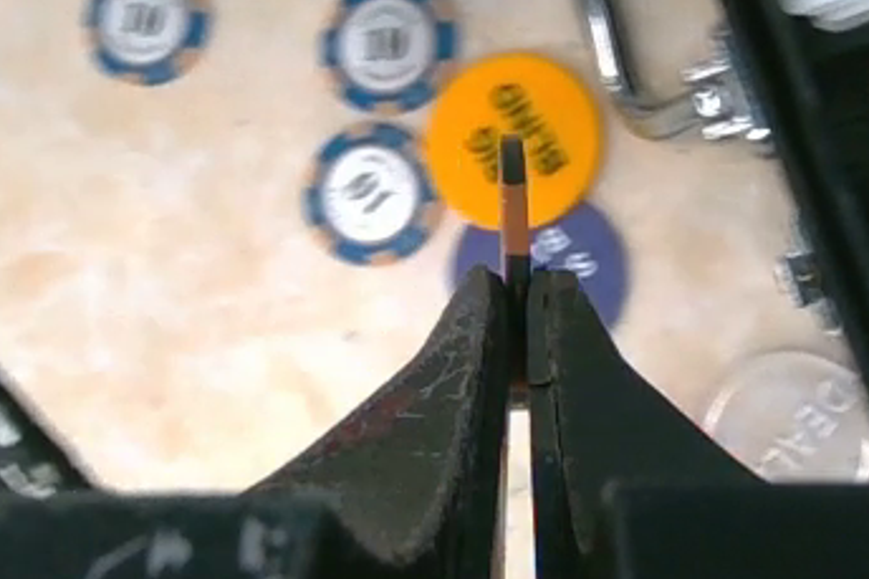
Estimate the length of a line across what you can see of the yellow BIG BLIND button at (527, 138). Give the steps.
Physical span ~ 4.7 cm
Endpoints: (429, 148), (600, 131)
Span in the image = sqrt((600 - 429)**2 + (148 - 131)**2) = 172 px
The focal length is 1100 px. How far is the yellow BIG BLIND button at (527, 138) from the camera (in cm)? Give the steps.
Depth = focal length * physical span / span in the image = 1100 * 4.7 / 172 = 30.1 cm
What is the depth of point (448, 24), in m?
0.31
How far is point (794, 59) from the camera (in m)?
0.25
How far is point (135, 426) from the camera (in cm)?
31.8
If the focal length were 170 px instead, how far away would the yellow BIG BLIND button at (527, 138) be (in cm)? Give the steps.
Depth = focal length * physical span / span in the image = 170 * 4.7 / 172 = 4.6 cm
